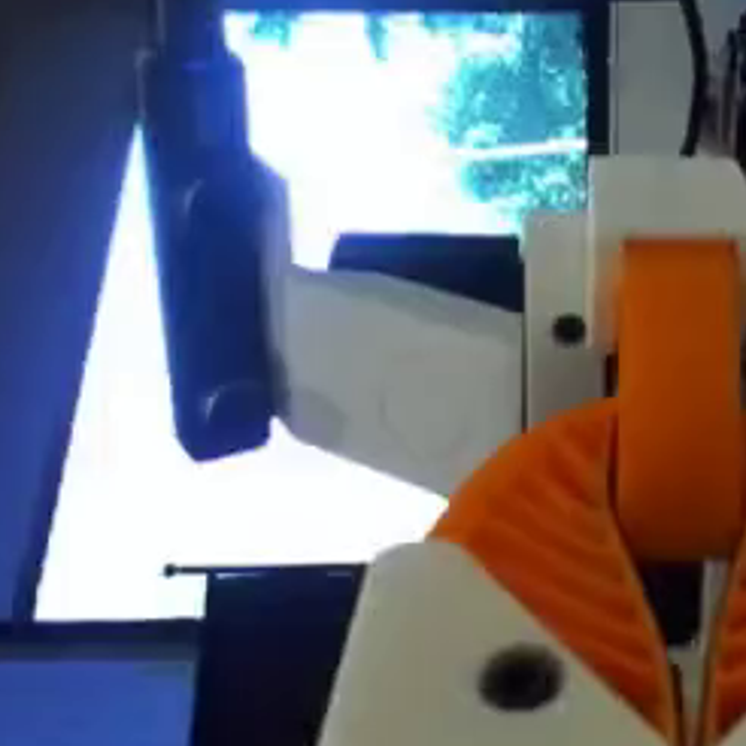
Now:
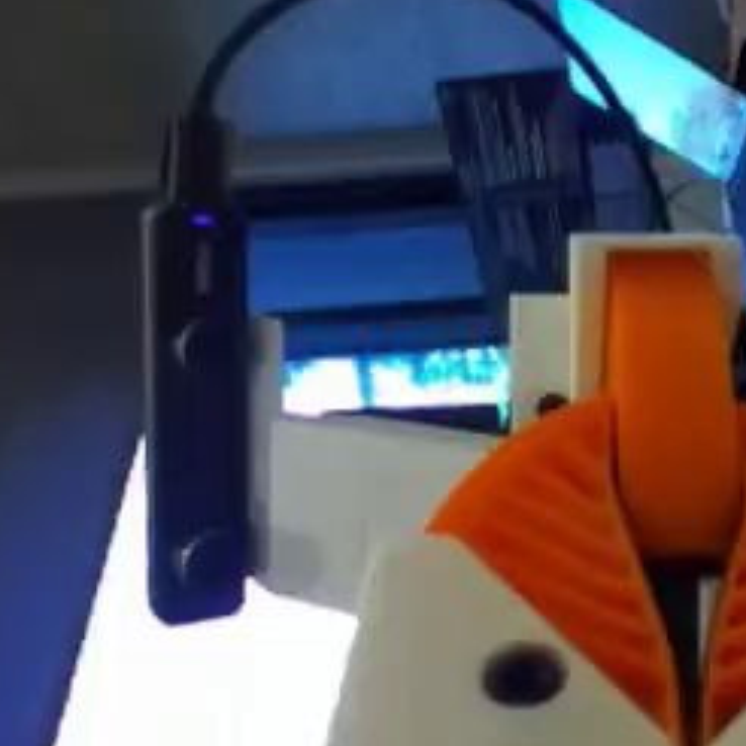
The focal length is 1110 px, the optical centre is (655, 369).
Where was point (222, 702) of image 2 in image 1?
hidden
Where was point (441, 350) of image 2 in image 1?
[455, 11]
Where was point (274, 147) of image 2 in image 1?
out of view
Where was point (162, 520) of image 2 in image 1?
[181, 369]
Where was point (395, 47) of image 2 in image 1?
out of view
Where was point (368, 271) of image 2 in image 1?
out of view
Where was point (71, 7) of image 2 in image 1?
out of view
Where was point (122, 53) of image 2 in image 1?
out of view
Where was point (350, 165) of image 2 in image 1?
out of view
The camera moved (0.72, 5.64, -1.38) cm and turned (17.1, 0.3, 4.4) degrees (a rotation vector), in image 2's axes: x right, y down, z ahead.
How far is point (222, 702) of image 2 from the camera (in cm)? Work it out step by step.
Same point in image 1: hidden, so can't triangulate
Depth ≈ 244.5 cm
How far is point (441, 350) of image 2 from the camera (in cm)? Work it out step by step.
Same point in image 1: (455, 11)
Lens distortion: small
Without the rotation = (455, 11) rotated by (-17.1, -0.3, -4.4) degrees = (445, 369)
Parallax in y = 369 − 350 = 19 px
Pixels from centre = 369 − 369 = 0 px
Depth = (focal length × move down − pixels from centre × move ahead) / parallax = (1110 × 5.64 − 0 × (-1.38)) / 19 = (6260.4 − 0) / 19 = 6260.4 / 19 = 329.5 cm
